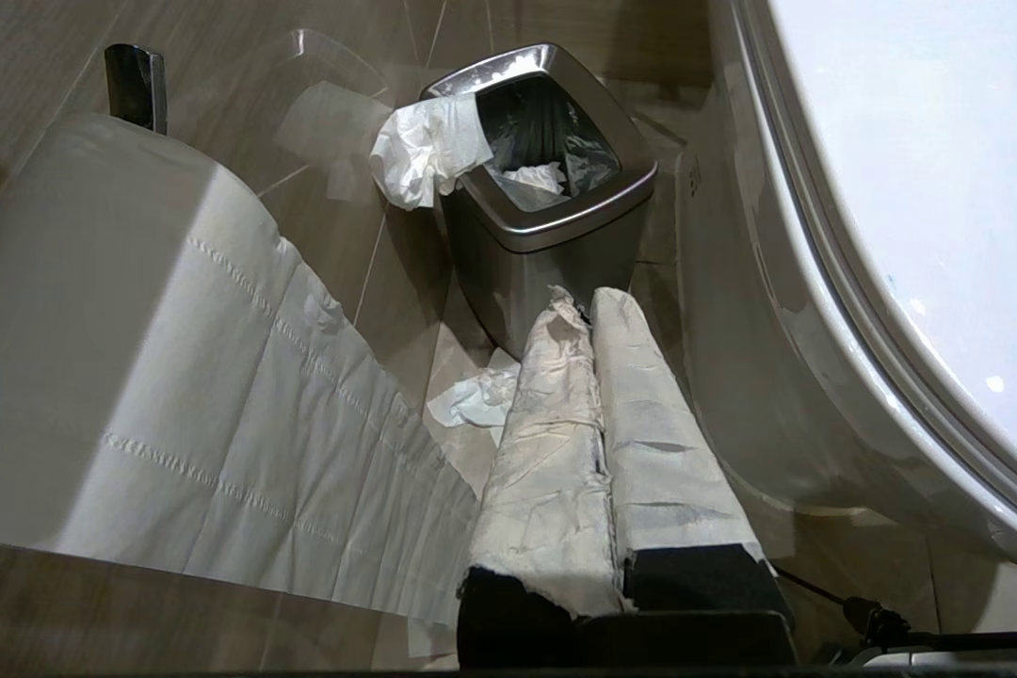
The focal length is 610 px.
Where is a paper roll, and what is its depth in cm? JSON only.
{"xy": [114, 330], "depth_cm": 14.0}
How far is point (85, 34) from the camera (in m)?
0.216
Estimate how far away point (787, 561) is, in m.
0.684
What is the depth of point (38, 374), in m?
0.132
